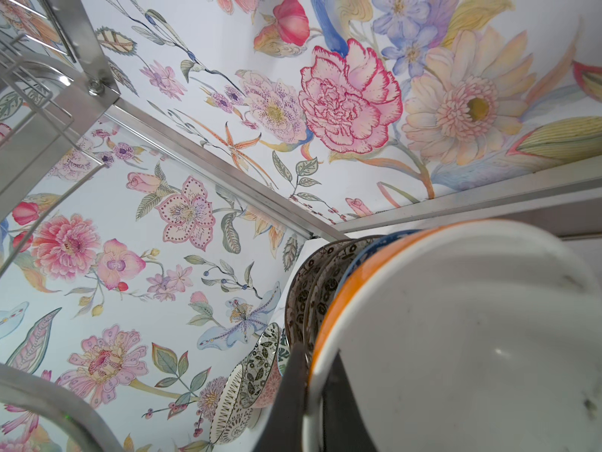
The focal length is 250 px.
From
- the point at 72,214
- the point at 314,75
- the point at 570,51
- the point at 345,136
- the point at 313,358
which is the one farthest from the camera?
the point at 72,214

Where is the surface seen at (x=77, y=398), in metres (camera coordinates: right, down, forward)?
(-0.158, 0.114, 0.191)

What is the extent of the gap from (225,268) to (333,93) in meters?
0.522

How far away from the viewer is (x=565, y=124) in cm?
19.1

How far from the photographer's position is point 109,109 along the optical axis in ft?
0.700

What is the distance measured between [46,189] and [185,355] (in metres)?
0.461

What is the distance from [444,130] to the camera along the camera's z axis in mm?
255

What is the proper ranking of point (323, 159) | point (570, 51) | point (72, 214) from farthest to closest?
point (72, 214) → point (323, 159) → point (570, 51)

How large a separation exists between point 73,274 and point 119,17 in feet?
1.612

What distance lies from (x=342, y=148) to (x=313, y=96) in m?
0.085

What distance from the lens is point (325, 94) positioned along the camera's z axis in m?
0.299

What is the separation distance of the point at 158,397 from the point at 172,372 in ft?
0.174

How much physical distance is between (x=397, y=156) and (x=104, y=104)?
0.306 metres

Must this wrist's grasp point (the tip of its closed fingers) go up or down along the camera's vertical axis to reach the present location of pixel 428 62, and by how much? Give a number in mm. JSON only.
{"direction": "up", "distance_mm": 180}

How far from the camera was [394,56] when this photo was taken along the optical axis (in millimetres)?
222

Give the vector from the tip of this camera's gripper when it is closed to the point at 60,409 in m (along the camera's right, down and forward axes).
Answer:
(-0.163, 0.065, 0.081)

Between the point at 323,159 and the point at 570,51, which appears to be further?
the point at 323,159

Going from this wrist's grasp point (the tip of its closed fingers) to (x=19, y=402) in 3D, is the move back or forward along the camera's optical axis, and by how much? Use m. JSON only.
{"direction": "forward", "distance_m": 0.072}

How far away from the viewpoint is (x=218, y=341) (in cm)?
66.1

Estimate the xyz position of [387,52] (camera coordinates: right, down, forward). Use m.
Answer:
(0.080, -0.148, 0.221)

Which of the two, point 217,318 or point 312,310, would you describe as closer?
point 312,310

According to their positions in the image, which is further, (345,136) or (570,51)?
(345,136)

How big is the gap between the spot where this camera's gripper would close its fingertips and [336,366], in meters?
0.019

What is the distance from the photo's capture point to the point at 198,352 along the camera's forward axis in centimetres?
64.3

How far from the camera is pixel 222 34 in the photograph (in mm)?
298

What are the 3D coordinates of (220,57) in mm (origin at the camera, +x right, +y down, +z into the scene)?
(-106, -207, 331)

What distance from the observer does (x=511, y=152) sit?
235 millimetres
